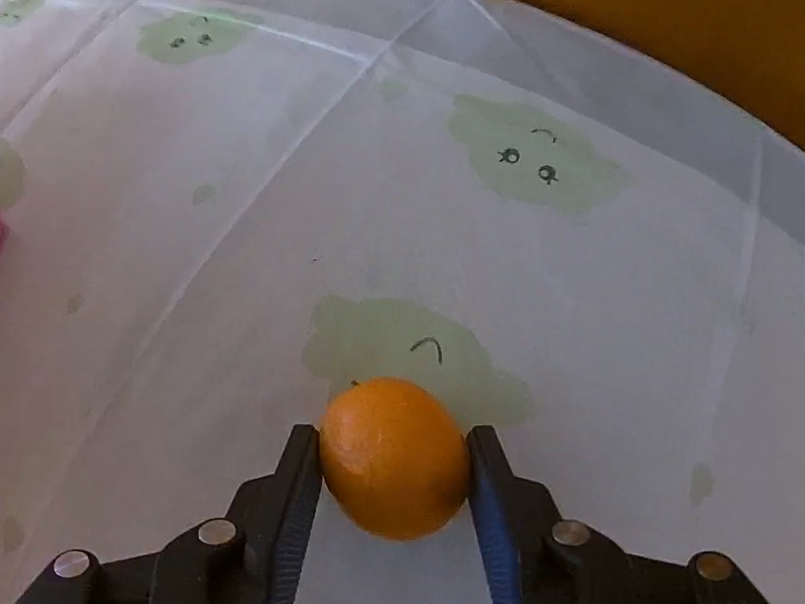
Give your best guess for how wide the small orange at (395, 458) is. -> 3.1 cm
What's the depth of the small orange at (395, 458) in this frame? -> 9.8 cm
